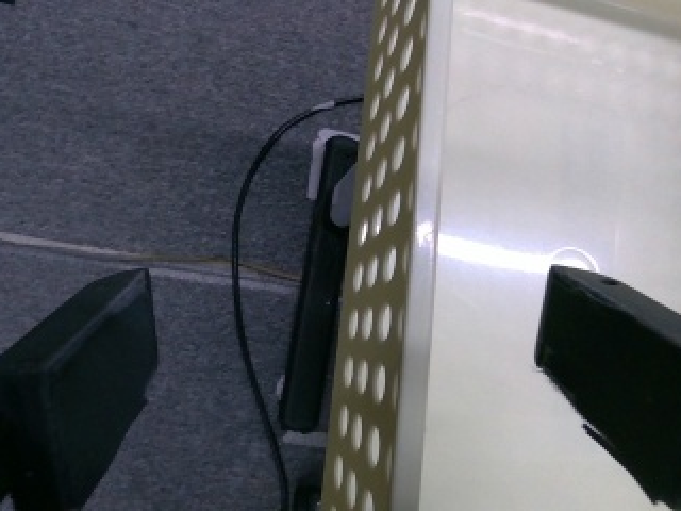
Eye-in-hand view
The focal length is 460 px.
* **point (x=607, y=339) distance to camera:** 8 cm.
* **point (x=339, y=109) depth value:** 91 cm.
* **z offset point (x=320, y=343) from point (x=494, y=158):** 62 cm.
